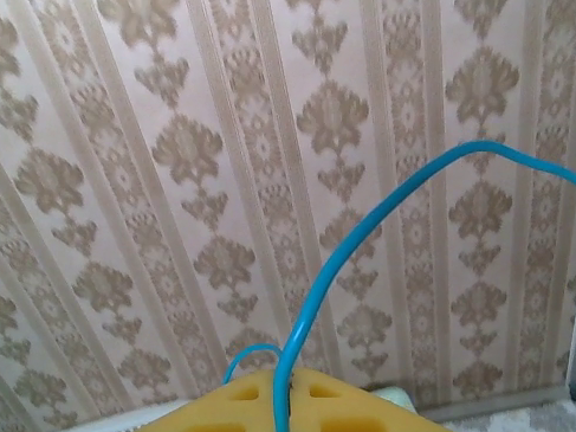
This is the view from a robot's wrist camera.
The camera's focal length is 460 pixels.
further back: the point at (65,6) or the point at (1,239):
The point at (1,239).
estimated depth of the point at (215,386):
23.7 in.
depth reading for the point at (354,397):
3.1 in.
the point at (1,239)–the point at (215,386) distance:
12.4 in.
